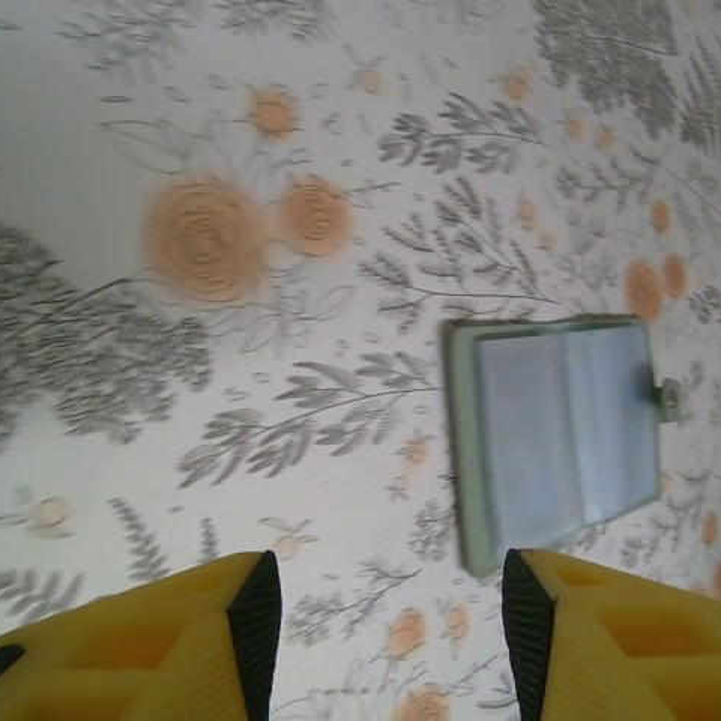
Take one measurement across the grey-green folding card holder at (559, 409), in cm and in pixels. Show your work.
Physical span ≈ 10.1 cm
Edge pixels: (558, 321), (574, 532)
Span in the image = √((574 − 558)² + (532 − 321)²) = 212 px
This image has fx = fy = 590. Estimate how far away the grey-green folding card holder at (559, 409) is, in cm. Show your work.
Depth = focal length × physical span ÷ span in the image = 590 × 10.1 ÷ 212 = 28.1 cm
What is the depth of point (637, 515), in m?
0.327
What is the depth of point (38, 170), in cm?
16.0
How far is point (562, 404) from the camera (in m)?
0.277
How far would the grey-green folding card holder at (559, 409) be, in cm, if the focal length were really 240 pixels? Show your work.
Depth = focal length × physical span ÷ span in the image = 240 × 10.1 ÷ 212 = 11.4 cm
